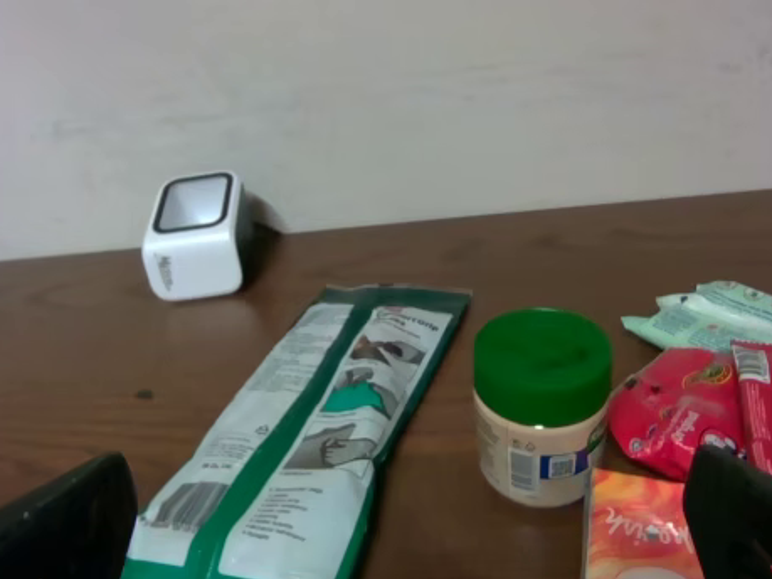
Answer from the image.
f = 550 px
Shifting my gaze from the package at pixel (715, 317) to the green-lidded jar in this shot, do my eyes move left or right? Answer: left
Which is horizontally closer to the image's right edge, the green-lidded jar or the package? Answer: the package
